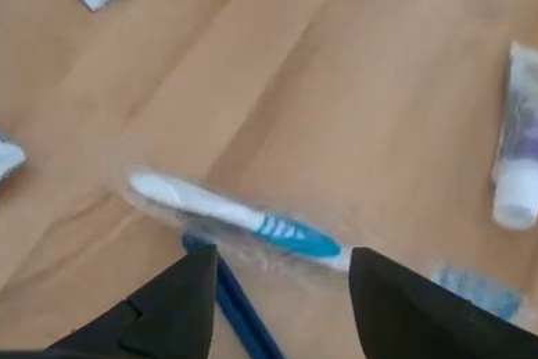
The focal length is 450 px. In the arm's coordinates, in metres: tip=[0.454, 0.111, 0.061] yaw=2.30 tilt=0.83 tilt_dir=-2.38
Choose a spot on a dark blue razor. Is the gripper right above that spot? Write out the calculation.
Dark blue razor: pixel (261, 340)
Going straight down, the gripper lands at: (282, 317)
Gap right in the picture ≈ -0.008 m
Gap up in the picture ≈ -0.009 m
Picture right, in the arm's axes = (cos(yaw), sin(yaw)) = (cos(2.30), sin(2.30)) = (-0.666, 0.746)
Picture up, in the arm's axes = (-sin(yaw), cos(yaw)) = (-0.746, -0.666)
Move = gap right × picture right + gap up × picture up = -0.008 × (-0.666, 0.746) + (-0.009) × (-0.746, -0.666) = (0.012, 0.000) m
Goal = tip + move = (0.454, 0.111) + (0.012, 0.000) = (0.466, 0.111) m
Distance to move = √(0.012² + 0.000²) = 0.012 m
Lined up (within 0.02 m)? 0.012 < 0.02, so yes
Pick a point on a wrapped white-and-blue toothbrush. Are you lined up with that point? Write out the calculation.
Wrapped white-and-blue toothbrush: pixel (241, 222)
Going straight down, the gripper lands at: (282, 317)
Gap right in the picture ≈ -0.015 m
Gap up in the picture ≈ 0.035 m
Picture right, in the arm's axes = (cos(yaw), sin(yaw)) = (cos(2.30), sin(2.30)) = (-0.666, 0.746)
Picture up, in the arm's axes = (-sin(yaw), cos(yaw)) = (-0.746, -0.666)
Move = gap right × picture right + gap up × picture up = -0.015 × (-0.666, 0.746) + 0.035 × (-0.746, -0.666) = (-0.016, -0.035) m
Goal = tip + move = (0.454, 0.111) + (-0.016, -0.035) = (0.438, 0.076) m
Distance to move = √((-0.016)² + (-0.035)²) = 0.038 m
Lined up (within 0.02 m)? 0.038 ≥ 0.02, so no
